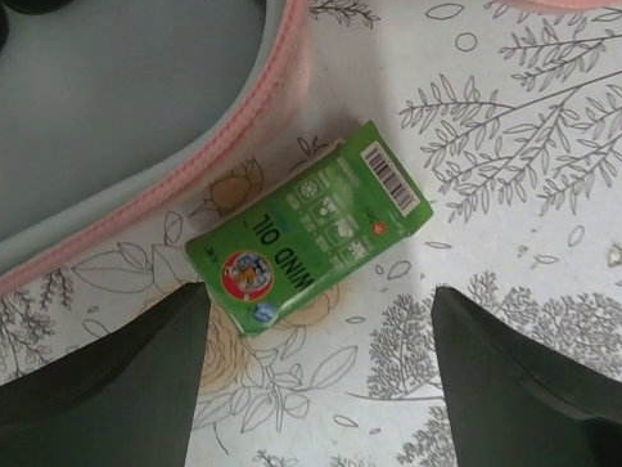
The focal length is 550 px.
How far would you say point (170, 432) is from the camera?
0.114 metres

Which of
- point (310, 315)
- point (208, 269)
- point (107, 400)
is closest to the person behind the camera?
point (107, 400)

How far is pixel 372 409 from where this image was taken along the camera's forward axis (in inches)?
7.53

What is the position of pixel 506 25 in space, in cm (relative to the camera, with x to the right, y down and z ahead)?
(6.0, -6.4, 16.6)

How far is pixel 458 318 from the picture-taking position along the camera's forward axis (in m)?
0.120

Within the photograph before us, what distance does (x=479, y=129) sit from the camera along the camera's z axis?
17.2 cm

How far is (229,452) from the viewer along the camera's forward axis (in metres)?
0.194

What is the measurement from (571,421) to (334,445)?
141 millimetres

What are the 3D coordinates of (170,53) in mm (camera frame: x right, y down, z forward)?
(-41, -52, 160)

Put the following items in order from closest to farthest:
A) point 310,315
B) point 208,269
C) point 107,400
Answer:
point 107,400, point 208,269, point 310,315

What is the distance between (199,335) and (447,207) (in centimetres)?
8.8

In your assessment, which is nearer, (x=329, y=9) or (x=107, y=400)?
(x=107, y=400)

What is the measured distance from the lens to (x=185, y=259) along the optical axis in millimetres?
180

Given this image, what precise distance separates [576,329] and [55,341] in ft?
0.576

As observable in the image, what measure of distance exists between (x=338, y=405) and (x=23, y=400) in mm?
131

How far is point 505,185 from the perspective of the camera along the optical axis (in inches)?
6.92

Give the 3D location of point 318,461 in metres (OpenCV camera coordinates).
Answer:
(0.003, 0.080, 0.195)

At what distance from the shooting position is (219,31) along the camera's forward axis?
0.159m

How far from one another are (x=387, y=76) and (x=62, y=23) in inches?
3.75

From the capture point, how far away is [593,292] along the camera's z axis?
0.183m

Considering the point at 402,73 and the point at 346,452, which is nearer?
the point at 402,73

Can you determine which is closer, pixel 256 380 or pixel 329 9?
pixel 329 9

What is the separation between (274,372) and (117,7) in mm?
123
